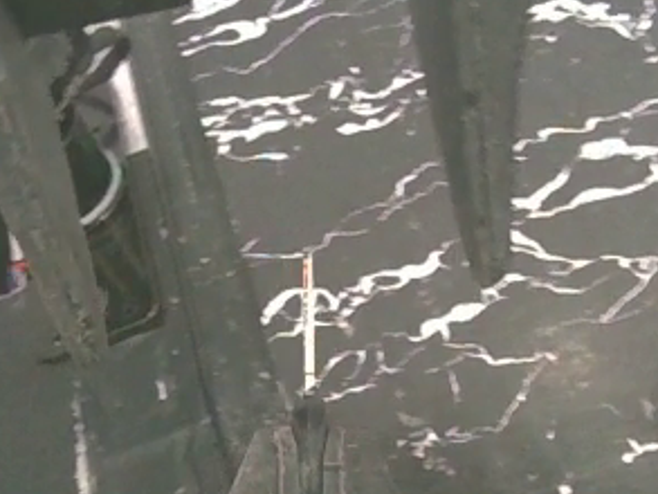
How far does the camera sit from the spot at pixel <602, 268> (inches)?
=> 17.3 inches
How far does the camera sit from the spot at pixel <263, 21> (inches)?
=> 23.9 inches
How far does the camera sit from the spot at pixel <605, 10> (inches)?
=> 21.0 inches
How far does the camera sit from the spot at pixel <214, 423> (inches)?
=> 17.6 inches
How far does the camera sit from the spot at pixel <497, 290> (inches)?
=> 17.6 inches
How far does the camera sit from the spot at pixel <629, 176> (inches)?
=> 18.3 inches
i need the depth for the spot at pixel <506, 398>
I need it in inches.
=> 16.2 inches
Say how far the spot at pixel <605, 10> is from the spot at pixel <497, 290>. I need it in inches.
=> 7.3 inches
